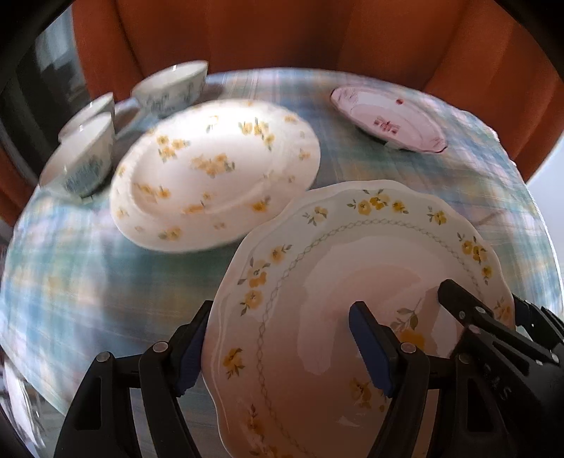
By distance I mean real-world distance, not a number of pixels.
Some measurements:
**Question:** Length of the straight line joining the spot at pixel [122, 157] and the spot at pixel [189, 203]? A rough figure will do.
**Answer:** The direct distance between the spot at pixel [122, 157] and the spot at pixel [189, 203] works out to 7 inches.

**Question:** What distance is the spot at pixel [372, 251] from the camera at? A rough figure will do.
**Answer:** The image puts the spot at pixel [372, 251] at a depth of 5 inches.

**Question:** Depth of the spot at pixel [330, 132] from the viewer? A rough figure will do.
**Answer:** The range from the camera to the spot at pixel [330, 132] is 10 inches.

